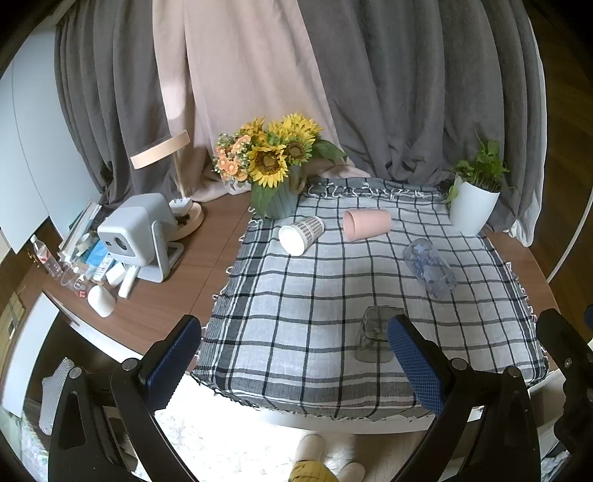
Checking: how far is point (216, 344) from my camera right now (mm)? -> around 370 mm
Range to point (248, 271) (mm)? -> around 496 mm
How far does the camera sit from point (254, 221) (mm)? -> around 634 mm
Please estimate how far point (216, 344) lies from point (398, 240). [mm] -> around 468 mm
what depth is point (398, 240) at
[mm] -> around 522 mm
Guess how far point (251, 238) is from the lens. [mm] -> around 579 mm
